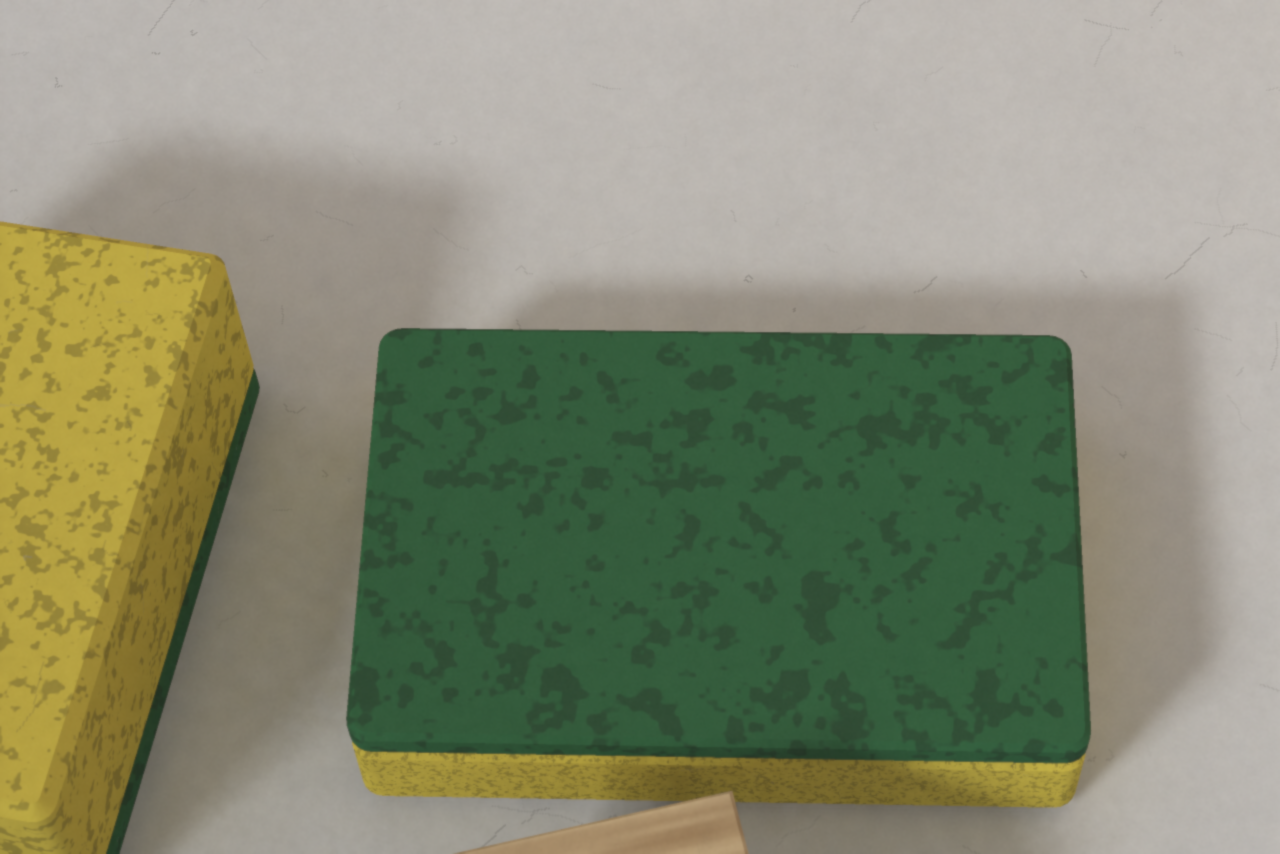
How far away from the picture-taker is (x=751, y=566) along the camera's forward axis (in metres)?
0.431

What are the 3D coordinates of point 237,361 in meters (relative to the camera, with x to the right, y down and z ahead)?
(-0.065, -0.011, 0.458)

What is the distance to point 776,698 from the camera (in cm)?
42.0

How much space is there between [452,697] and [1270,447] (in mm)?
142

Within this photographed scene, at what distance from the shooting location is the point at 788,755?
419 mm

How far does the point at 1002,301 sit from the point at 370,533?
0.118m

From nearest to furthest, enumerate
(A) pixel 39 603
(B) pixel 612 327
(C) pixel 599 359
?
(A) pixel 39 603 → (C) pixel 599 359 → (B) pixel 612 327

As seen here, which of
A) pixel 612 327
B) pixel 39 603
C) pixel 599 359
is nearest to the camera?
pixel 39 603

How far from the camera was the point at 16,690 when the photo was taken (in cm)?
40.7

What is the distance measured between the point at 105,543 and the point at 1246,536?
18.0 cm

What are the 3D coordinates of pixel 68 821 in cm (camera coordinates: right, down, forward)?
(-8.1, 5.6, 40.7)

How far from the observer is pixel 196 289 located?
439 mm

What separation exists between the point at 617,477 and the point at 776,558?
2.8 cm

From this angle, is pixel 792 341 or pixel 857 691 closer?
pixel 857 691

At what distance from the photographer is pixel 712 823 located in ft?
1.288

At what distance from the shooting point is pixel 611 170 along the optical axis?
496 millimetres

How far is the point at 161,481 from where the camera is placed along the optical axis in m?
0.427

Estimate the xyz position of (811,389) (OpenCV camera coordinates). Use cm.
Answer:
(2.7, -0.6, 44.5)

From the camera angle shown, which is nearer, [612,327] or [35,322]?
[35,322]

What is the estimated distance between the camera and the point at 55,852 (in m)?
0.410
